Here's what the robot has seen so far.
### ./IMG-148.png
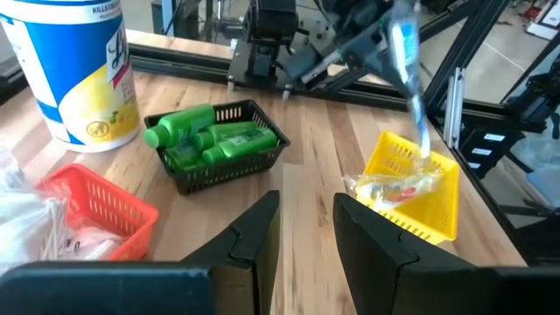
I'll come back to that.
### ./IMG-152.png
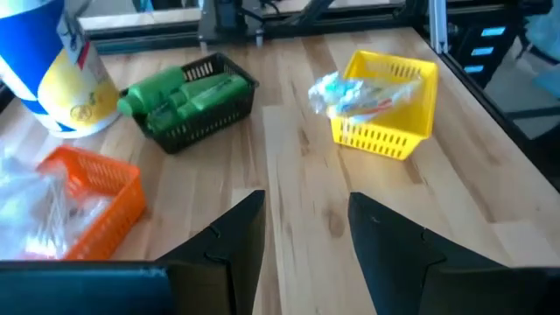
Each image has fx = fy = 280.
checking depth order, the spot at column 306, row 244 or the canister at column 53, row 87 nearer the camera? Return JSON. {"estimate": "spot at column 306, row 244"}
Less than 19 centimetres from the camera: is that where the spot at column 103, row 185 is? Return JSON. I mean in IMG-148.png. {"estimate": false}
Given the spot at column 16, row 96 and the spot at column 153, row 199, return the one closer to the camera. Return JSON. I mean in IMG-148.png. {"estimate": "spot at column 153, row 199"}
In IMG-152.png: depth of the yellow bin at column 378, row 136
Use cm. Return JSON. {"estimate_cm": 32.1}
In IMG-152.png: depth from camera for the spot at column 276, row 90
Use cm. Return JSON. {"estimate_cm": 45.0}
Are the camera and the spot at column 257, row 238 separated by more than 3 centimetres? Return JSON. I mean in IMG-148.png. {"estimate": true}
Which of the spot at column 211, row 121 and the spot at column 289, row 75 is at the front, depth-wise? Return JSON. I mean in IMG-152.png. {"estimate": "spot at column 211, row 121"}
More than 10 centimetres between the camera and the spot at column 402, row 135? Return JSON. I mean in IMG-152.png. {"estimate": true}
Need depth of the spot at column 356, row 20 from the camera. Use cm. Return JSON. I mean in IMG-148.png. {"estimate_cm": 27.3}
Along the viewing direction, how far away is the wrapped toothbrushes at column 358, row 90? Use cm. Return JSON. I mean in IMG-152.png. {"estimate_cm": 29.1}
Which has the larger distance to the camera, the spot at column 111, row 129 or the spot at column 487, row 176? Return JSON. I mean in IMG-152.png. {"estimate": "spot at column 111, row 129"}
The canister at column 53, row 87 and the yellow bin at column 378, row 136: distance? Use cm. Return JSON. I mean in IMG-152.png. {"estimate_cm": 38.8}
